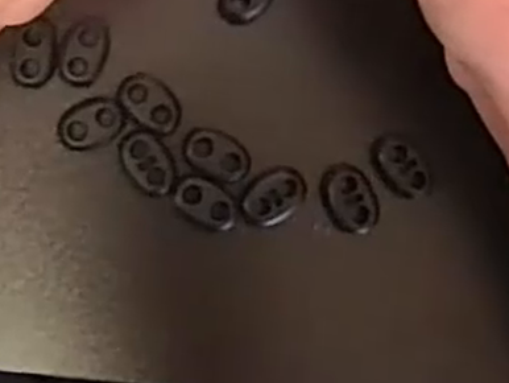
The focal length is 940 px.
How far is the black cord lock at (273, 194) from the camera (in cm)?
30.4
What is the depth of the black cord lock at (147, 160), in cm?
30.4
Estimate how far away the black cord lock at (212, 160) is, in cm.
30.5
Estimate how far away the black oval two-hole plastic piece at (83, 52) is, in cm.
30.4
